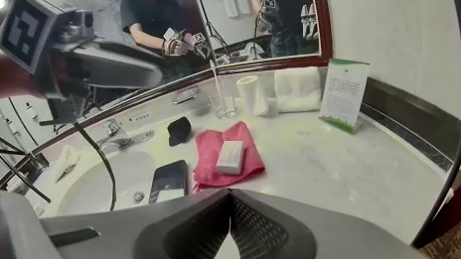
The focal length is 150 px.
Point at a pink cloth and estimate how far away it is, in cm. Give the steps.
Pixel: (208, 145)
Endpoints: (196, 163), (256, 147)
Apparent size = sqrt((256 - 196)**2 + (163 - 147)**2) = 62 px
True size ~ 12.9 cm
Depth = focal length * true size / apparent size = 150 * 12.9 / 62 = 31.2 cm
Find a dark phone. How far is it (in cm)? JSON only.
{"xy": [169, 181], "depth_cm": 28.2}
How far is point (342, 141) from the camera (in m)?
0.265
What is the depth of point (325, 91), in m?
0.315
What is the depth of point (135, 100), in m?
0.533
